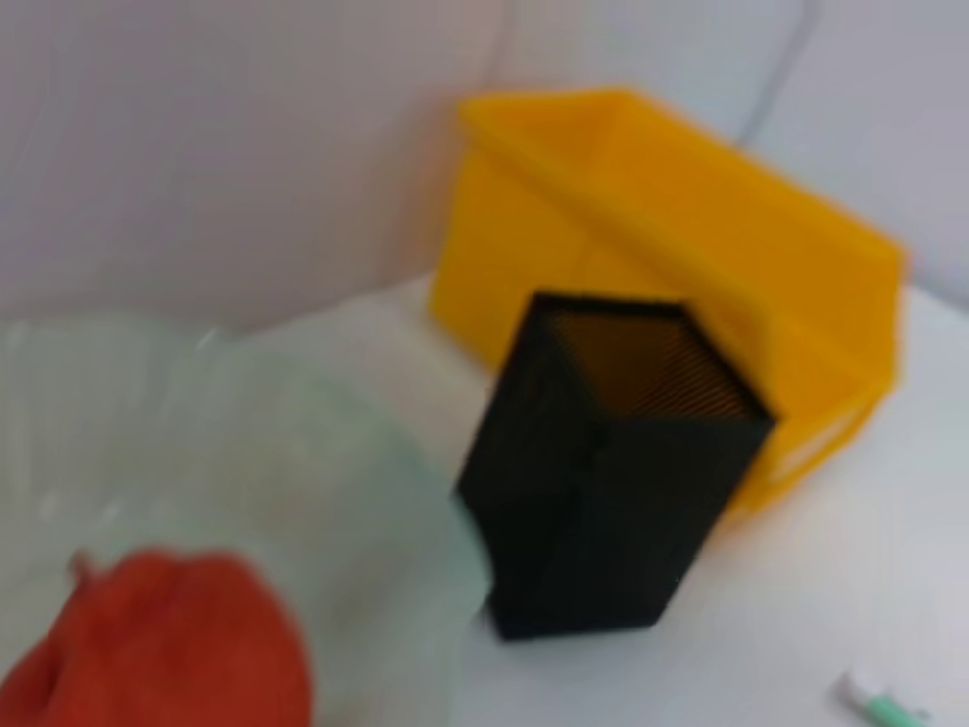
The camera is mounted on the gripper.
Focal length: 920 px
the pen holder near x=621, y=435 est. width: 95 millimetres
physical length of the pen holder near x=621, y=435: 141 millimetres
farther from viewpoint the pen holder near x=621, y=435 vs the bin near x=795, y=318: the bin
